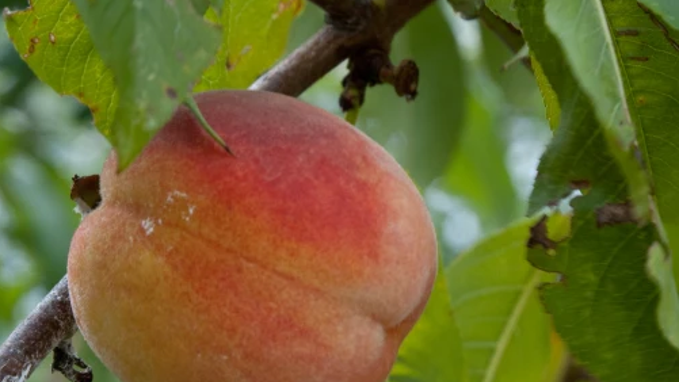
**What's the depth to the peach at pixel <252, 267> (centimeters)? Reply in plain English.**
The camera sees the peach at pixel <252, 267> at a depth of 32.1 cm.

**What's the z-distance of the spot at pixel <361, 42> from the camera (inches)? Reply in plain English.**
Measured from the camera, the spot at pixel <361, 42> is 15.8 in away.

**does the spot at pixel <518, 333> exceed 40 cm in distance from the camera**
yes

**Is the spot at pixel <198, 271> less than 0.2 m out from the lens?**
no

